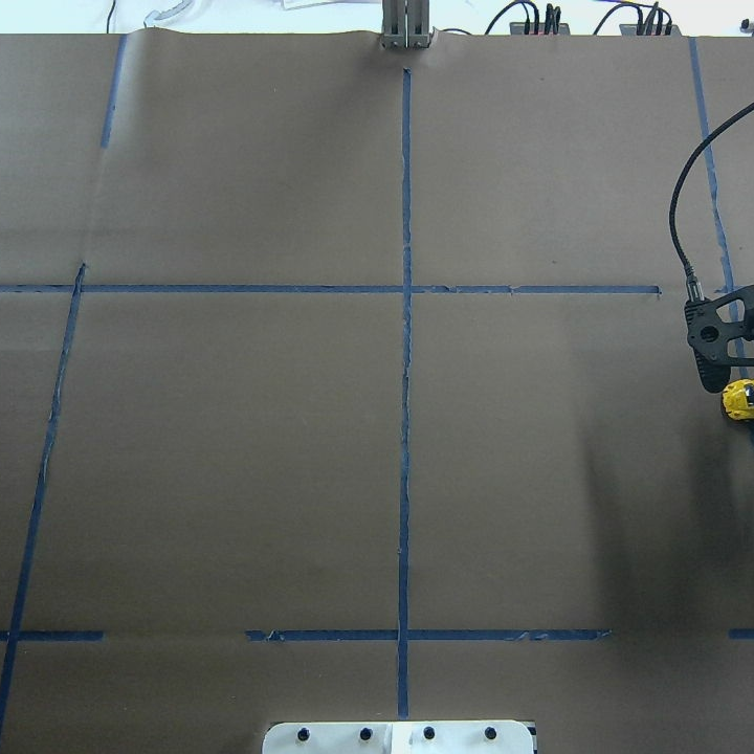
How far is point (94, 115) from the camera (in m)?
0.984
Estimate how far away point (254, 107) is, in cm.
98.8
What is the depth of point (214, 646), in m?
0.752
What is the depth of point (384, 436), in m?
0.831
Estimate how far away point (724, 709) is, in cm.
73.5
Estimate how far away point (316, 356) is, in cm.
86.6
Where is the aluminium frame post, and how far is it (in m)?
(404, 23), 0.993 m
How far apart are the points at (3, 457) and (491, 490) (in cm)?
54.7
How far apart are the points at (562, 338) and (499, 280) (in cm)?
10.7
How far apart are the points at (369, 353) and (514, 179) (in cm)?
30.7
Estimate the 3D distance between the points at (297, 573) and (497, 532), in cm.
21.9
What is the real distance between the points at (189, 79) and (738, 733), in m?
1.037
